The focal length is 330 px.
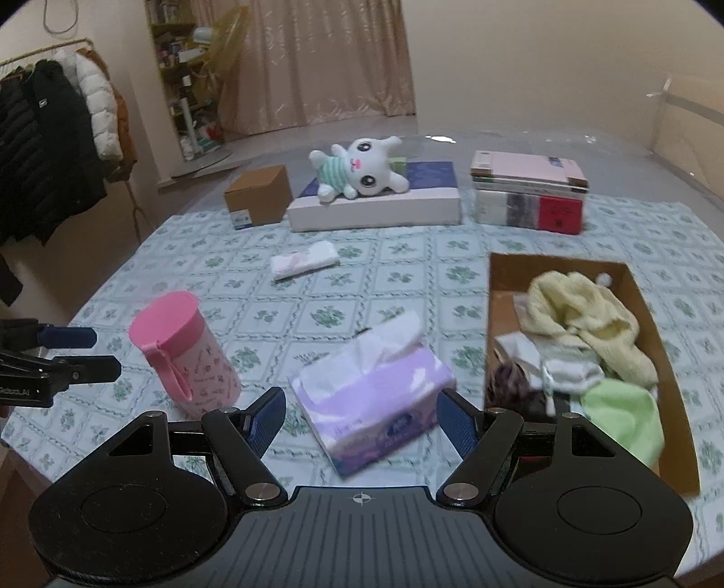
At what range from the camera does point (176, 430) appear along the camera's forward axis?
81mm

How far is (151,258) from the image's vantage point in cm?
74.7

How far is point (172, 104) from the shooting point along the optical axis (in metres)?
1.553

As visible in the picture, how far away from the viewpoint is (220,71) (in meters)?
1.510

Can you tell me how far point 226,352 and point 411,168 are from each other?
2.003 feet

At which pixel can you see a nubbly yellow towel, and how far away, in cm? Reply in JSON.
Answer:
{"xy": [584, 312], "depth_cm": 33.4}

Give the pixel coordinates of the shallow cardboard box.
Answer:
(653, 339)

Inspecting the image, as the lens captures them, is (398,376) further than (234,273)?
No

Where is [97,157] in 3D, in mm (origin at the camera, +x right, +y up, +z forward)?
(-976, 576, 866)

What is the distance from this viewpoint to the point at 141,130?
1396 mm

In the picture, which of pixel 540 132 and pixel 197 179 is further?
pixel 197 179

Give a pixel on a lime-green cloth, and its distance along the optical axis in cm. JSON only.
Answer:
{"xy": [625, 416], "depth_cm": 23.5}

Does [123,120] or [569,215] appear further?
[123,120]

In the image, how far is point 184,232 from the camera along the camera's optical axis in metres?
0.835

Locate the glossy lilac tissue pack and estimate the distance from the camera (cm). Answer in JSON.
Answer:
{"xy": [376, 398], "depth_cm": 28.7}

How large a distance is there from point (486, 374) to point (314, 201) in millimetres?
541

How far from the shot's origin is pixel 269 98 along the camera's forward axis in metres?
1.926

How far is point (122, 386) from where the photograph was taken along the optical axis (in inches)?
16.84

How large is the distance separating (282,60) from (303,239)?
1.877m

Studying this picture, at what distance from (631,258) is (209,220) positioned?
40.31 inches

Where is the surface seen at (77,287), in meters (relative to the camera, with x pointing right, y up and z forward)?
(-1.349, 0.121, 1.190)
